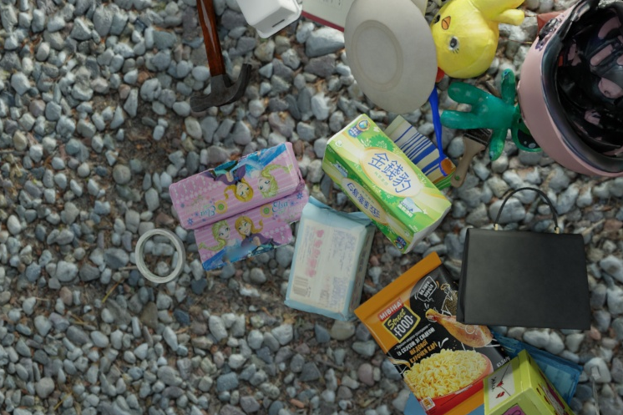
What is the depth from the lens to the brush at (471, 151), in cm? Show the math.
Edge pixels: (472, 129), (458, 188)
True size across the line of sight ≈ 8.8 cm
Size in pixels = sqrt((472 - 458)^2 + (188 - 129)^2) = 61 px
Focal length ≈ 770 px
Depth = focal length * true size / size in pixels = 770 * 8.8 / 61 = 111.1 cm
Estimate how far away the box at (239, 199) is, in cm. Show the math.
Edge pixels: (180, 224), (303, 180)
True size across the line of sight ≈ 21.3 cm
Size in pixels = sqrt((303 - 180)^2 + (224 - 180)^2) = 131 px
Depth = focal length * true size / size in pixels = 770 * 21.3 / 131 = 125.2 cm
